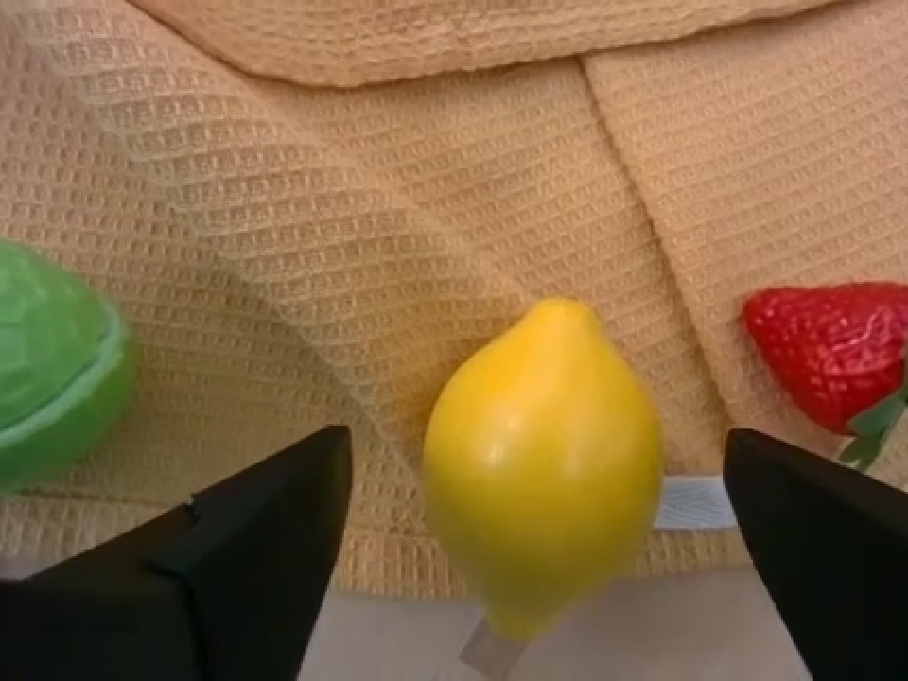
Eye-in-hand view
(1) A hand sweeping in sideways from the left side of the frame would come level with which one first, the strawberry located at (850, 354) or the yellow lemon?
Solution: the yellow lemon
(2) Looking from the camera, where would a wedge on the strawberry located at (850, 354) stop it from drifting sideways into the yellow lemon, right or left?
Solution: left
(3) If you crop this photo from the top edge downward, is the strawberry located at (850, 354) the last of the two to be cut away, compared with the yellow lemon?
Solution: no
